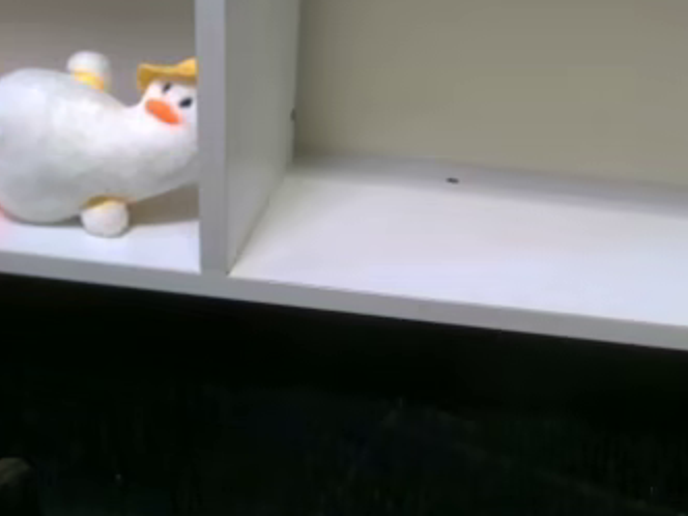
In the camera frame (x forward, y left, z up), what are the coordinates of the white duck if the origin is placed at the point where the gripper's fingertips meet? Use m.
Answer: (0.211, 0.132, 0.083)
